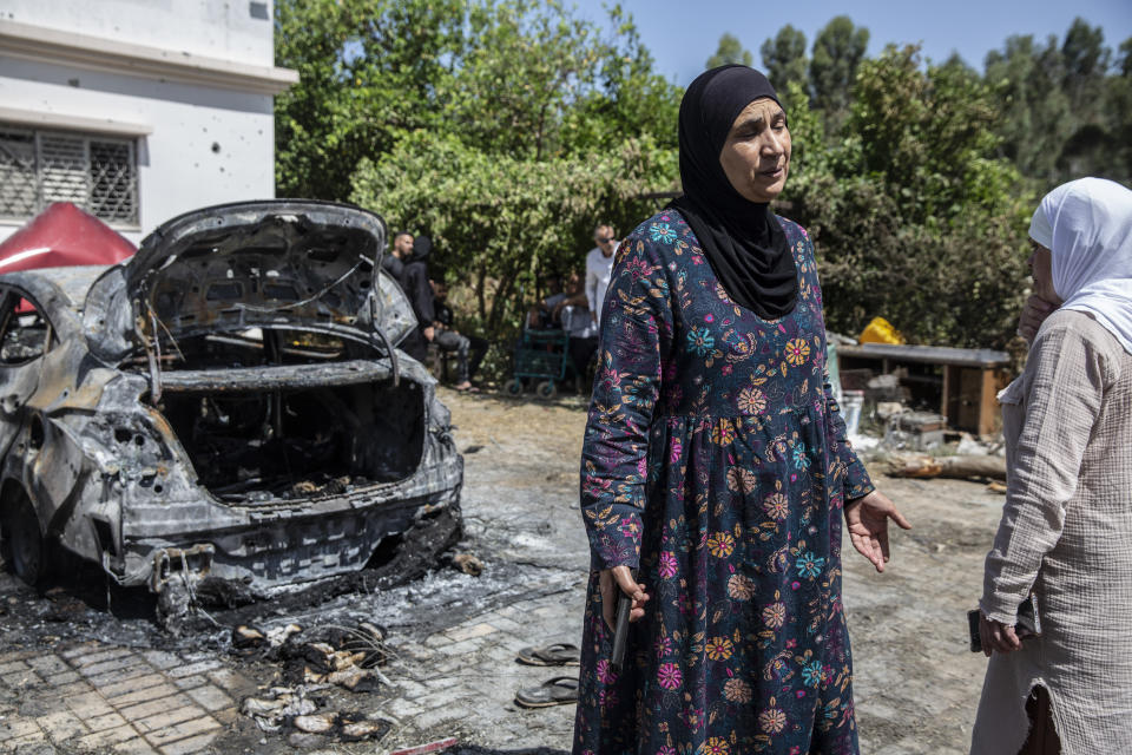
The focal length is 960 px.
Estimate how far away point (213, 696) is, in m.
3.986
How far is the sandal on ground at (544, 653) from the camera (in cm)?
437.5
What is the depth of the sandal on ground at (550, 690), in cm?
398.4
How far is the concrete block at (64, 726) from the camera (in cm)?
371.9
